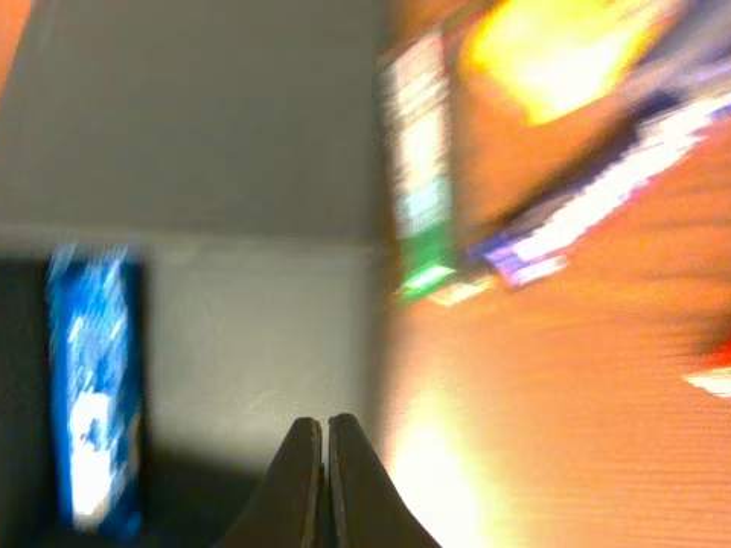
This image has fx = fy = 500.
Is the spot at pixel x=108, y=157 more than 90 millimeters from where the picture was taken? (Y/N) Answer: Y
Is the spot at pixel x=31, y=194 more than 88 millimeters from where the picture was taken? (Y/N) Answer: Y
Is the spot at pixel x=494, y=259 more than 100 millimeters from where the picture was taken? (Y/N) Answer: Y
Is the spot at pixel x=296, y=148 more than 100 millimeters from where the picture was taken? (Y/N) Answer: Y
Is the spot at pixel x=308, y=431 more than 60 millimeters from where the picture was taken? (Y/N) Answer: Y
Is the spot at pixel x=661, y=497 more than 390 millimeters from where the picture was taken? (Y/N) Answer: N
